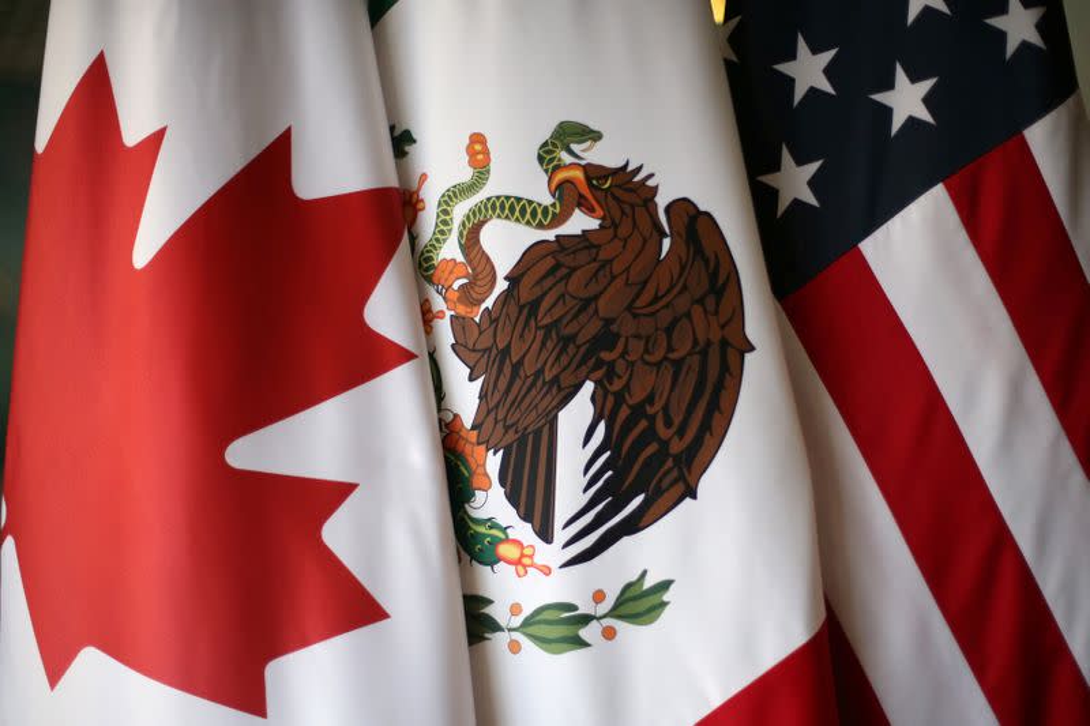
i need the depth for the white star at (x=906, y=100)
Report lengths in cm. 89.7 centimeters
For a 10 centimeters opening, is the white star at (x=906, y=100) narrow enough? yes
